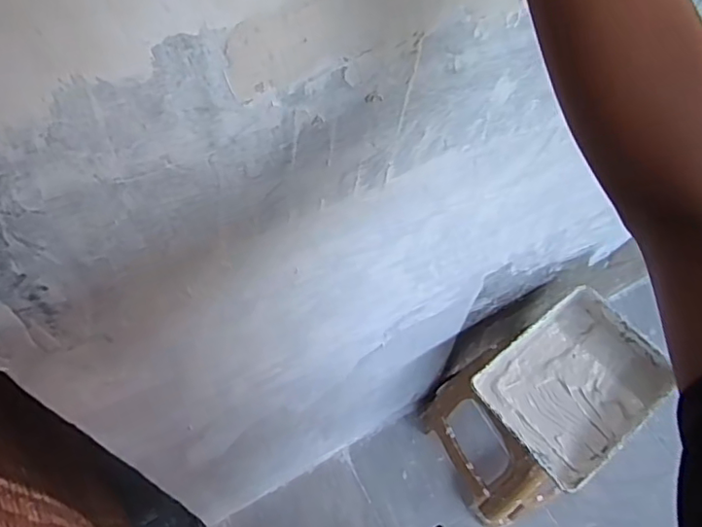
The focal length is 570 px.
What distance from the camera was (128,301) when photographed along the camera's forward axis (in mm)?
550

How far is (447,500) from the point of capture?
144.8 cm

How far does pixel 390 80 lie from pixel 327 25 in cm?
9.5

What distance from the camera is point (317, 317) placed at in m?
0.81

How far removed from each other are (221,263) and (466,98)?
0.29 meters

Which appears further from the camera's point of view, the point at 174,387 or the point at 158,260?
the point at 174,387

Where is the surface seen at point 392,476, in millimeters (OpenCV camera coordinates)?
(107, 551, 1471)

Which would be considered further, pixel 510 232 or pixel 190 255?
pixel 510 232

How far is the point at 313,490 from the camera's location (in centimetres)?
144.1

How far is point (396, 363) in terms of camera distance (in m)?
1.15

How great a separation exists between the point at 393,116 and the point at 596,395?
0.85 meters

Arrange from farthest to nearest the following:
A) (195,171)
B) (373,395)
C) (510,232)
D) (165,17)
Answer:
1. (373,395)
2. (510,232)
3. (195,171)
4. (165,17)

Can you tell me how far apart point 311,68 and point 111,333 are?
1.112ft

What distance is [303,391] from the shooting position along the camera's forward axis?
1.00m

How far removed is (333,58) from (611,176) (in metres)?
0.22

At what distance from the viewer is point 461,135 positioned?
1.997 ft

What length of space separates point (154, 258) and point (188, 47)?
21.4cm

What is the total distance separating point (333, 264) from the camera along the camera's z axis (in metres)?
0.70

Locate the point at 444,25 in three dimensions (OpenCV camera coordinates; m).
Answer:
(0.077, -0.196, 0.469)

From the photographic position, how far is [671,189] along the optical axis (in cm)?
30.2

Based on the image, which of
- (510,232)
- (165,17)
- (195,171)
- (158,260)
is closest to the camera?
(165,17)

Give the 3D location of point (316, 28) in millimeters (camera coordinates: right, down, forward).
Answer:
(-25, -167, 404)
